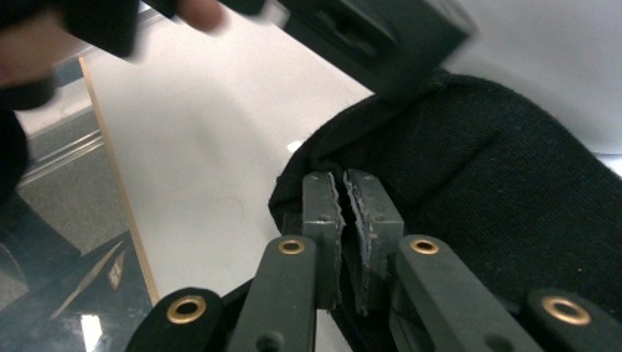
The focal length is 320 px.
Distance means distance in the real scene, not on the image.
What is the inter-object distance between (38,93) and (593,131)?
0.20m

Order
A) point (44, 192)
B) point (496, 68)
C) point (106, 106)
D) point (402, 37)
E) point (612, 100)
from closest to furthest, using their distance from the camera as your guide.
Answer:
point (402, 37) → point (612, 100) → point (496, 68) → point (44, 192) → point (106, 106)

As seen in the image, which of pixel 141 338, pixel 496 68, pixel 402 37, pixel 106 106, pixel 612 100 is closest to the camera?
pixel 141 338

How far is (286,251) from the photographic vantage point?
6.9 cm

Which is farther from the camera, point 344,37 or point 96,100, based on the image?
point 96,100

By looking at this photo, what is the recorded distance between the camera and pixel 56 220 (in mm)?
150

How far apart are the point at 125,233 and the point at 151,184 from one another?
1.04 inches

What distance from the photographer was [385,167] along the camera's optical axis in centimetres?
10.3

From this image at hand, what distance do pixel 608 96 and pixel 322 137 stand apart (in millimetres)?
98

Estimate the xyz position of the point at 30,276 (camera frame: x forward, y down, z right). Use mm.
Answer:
(135, 43, -120)

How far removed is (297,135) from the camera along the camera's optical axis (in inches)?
6.26

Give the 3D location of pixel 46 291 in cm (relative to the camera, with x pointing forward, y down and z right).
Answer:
(13.0, 4.7, -10.9)

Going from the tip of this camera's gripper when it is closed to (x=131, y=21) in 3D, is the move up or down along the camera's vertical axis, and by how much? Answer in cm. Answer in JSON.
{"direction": "up", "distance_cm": 4.1}

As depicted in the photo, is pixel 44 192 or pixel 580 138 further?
pixel 44 192

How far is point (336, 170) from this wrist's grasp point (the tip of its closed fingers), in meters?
0.01

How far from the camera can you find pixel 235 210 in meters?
0.14

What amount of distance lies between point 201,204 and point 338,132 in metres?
0.08

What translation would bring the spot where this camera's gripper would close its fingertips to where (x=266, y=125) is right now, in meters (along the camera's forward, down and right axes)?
(0.054, -0.033, -0.032)

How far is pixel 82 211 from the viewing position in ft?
0.49

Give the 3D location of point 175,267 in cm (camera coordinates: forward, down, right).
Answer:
(12.9, 3.7, -5.5)

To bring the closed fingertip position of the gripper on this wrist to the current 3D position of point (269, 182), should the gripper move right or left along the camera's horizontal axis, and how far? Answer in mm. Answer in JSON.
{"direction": "left", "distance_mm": 27}

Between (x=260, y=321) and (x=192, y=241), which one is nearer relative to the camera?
(x=260, y=321)

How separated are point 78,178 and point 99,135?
2.9cm

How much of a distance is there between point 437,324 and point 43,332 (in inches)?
5.73

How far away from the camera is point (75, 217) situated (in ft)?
0.49

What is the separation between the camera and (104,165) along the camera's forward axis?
0.544ft

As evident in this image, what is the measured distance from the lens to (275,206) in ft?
0.39
